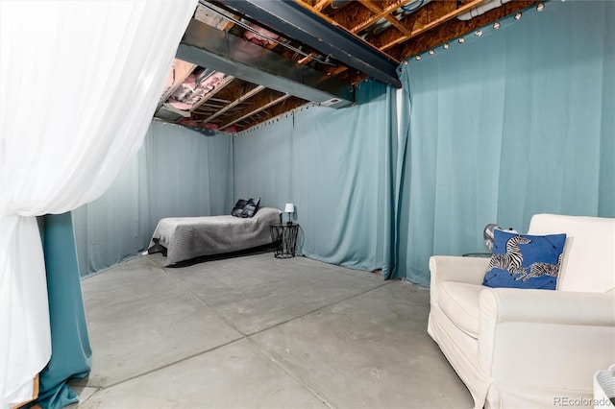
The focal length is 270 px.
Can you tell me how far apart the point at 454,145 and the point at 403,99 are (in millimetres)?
849

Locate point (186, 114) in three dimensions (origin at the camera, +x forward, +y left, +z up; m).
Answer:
(4.68, 2.12, 1.58)

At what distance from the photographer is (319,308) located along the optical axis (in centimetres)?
232

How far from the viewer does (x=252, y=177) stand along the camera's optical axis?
5.49 meters

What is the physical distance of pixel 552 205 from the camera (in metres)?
2.09

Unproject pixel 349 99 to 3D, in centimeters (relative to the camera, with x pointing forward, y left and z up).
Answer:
(352, -55, 139)

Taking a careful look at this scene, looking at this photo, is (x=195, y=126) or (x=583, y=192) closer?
(x=583, y=192)

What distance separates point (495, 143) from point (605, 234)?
1242mm

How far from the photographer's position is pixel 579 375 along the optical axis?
111 cm

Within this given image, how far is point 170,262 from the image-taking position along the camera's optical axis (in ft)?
12.0

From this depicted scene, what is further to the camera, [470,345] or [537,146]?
[537,146]

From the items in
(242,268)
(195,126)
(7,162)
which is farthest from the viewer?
(195,126)

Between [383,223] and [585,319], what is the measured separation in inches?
88.2

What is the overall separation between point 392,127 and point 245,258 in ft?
9.40

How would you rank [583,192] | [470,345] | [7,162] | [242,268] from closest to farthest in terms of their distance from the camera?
[7,162] < [470,345] < [583,192] < [242,268]

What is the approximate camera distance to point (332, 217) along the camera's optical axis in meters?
3.94

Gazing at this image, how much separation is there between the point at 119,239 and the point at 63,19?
12.0 ft

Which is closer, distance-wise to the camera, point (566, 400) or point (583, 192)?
point (566, 400)

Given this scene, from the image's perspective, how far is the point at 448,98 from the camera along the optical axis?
2.70 meters

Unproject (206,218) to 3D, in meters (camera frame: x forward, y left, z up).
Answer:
(4.71, 1.79, -0.25)

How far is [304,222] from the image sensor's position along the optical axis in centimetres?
439

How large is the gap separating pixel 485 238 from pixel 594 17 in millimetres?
1746

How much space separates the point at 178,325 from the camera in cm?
202
